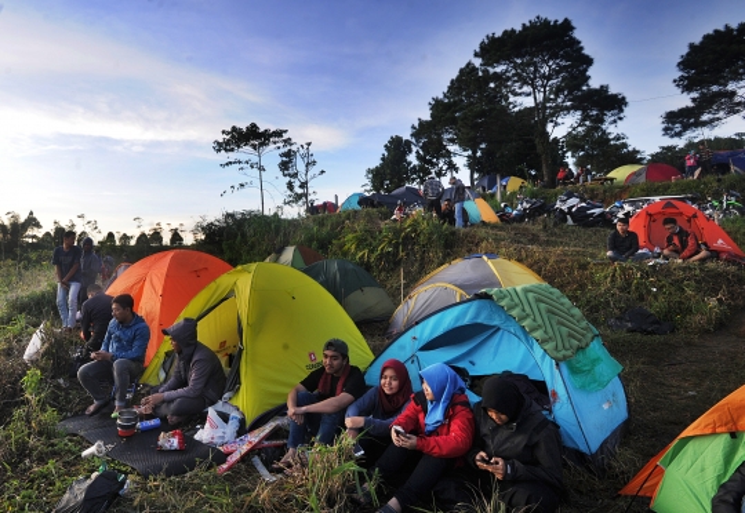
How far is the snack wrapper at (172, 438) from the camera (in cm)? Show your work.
Edges: (157, 441), (185, 441)
Physical size ≈ 21.1 cm
Apparent size = 185 - 157 = 28 px
Focal length ≈ 500 px
Depth = focal length · physical size / apparent size = 500 · 21.1 / 28 = 376.8 cm
